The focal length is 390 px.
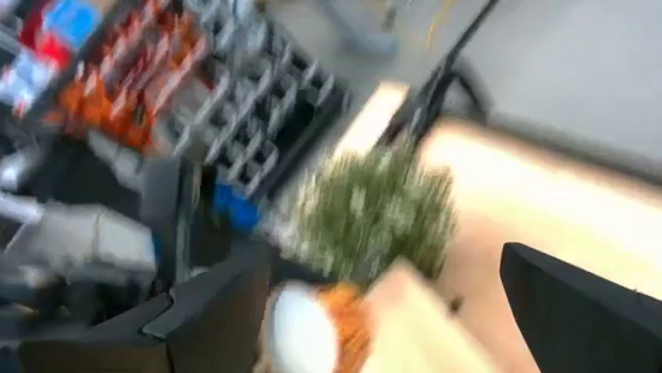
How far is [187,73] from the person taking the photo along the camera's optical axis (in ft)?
6.51

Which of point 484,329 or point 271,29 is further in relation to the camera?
point 271,29

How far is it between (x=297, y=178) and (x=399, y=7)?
4.129 ft

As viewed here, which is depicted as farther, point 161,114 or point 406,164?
point 161,114

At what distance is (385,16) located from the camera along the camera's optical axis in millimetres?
2488

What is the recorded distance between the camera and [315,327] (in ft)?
0.65

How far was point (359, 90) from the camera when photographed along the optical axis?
2293 millimetres

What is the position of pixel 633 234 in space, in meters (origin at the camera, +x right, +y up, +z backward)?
(0.304, -0.048, -0.377)

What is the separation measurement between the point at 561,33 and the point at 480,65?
345 millimetres

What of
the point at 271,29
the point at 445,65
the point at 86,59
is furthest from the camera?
the point at 271,29

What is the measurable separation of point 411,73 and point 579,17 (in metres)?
0.78

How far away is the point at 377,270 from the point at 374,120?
0.40m

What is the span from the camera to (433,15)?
218.9 centimetres

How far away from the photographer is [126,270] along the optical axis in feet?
0.65

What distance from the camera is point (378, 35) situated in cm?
237.5

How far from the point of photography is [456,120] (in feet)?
1.97

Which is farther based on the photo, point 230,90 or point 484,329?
point 230,90

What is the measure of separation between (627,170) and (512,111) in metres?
1.28

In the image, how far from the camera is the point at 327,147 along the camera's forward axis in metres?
2.23

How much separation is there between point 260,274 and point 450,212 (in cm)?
33.9

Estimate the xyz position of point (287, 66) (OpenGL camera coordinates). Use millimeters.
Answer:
(-234, 642, -2120)

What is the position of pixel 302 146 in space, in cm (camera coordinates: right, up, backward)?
(-15.9, 22.9, -224.2)

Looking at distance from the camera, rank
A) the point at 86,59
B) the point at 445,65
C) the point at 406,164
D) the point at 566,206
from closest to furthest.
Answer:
1. the point at 406,164
2. the point at 566,206
3. the point at 445,65
4. the point at 86,59
